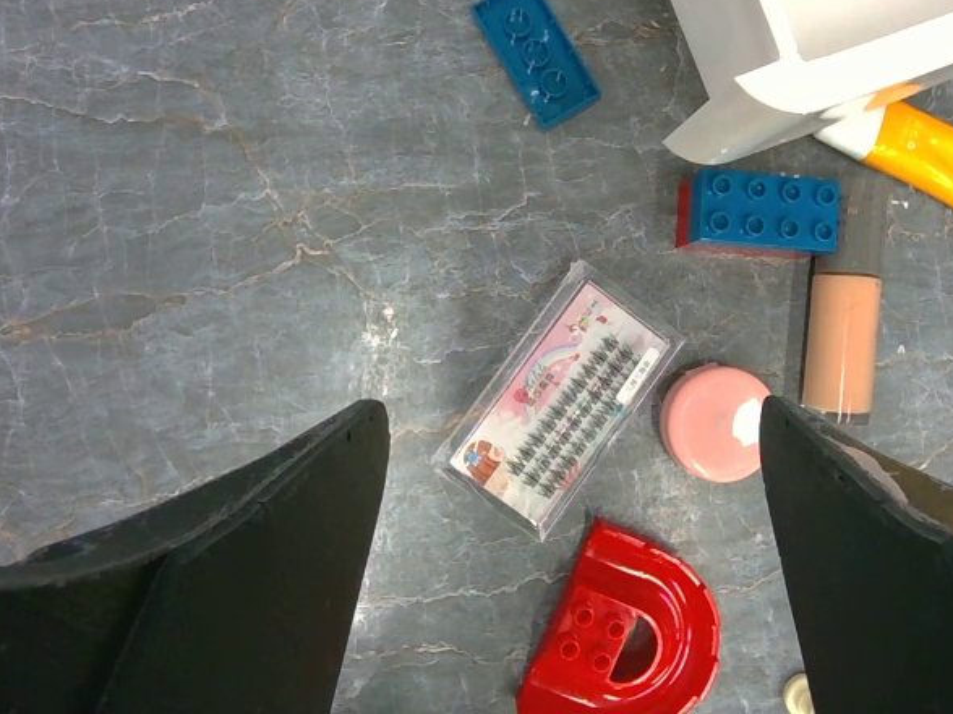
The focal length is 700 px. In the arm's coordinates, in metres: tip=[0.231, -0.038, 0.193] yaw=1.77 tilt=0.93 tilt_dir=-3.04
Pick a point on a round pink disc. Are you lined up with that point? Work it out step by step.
Round pink disc: pixel (709, 418)
Going straight down, the gripper lands at: (524, 381)
Error right in the picture ≈ 0.085 m
Error up in the picture ≈ -0.018 m
Picture right, in the arm's axes = (cos(yaw), sin(yaw)) = (cos(1.77), sin(1.77)) = (-0.198, 0.980)
Picture up, in the arm's axes = (-sin(yaw), cos(yaw)) = (-0.980, -0.198)
Move = error right * picture right + error up * picture up = 0.085 * (-0.198, 0.980) + (-0.018) * (-0.980, -0.198) = (0.001, 0.087) m
Target = tip + move = (0.231, -0.038) + (0.001, 0.087) = (0.232, 0.049) m
Length of the move = sqrt(0.001^2 + 0.087^2) = 0.087 m
Lined up (within 0.02 m)? 0.087 >= 0.02, so no
